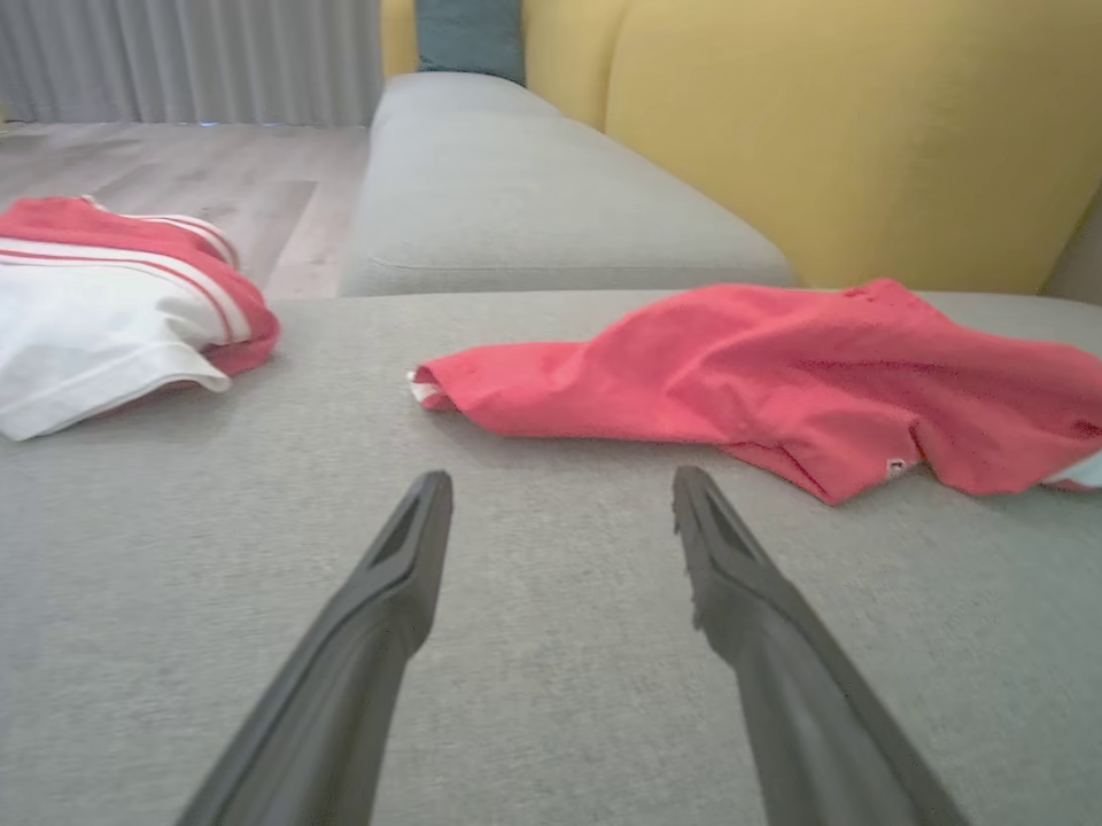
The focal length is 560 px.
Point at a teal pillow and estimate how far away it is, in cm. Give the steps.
Pixel: (470, 30)
Edge pixels: (418, 42), (521, 42)
Size in pixels = 521 - 418 = 103 px
Actual size ~ 43.2 cm
Depth = focal length * actual size / size in pixels = 560 * 43.2 / 103 = 234.9 cm
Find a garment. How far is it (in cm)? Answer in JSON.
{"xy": [837, 386], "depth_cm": 26.5}
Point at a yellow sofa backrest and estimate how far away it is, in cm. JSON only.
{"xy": [898, 127], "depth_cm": 60.5}
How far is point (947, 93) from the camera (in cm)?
56.4
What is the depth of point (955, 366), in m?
0.251
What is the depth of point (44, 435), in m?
0.263
